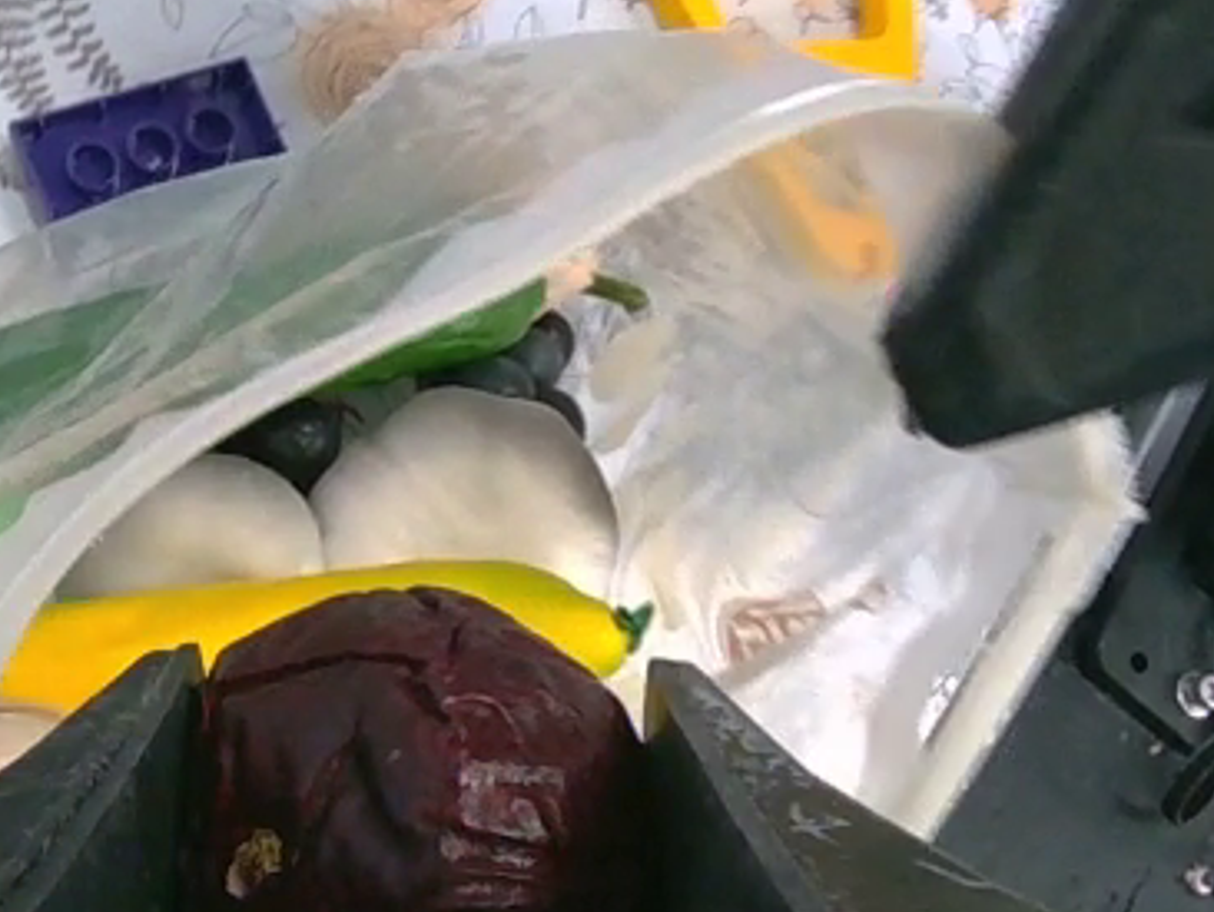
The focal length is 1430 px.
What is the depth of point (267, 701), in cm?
12.7
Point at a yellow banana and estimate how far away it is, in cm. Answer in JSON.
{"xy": [97, 631], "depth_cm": 24.7}
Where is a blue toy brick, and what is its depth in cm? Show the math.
Location: (184, 124)
Edge pixels: (28, 172), (264, 103)
Size in pixels = sqrt((264 - 28)**2 + (172 - 103)**2) = 246 px
Actual size ~ 6.3 cm
Depth = focal length * actual size / size in pixels = 1430 * 6.3 / 246 = 36.6 cm
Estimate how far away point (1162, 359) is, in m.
0.128
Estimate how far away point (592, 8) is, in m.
0.418
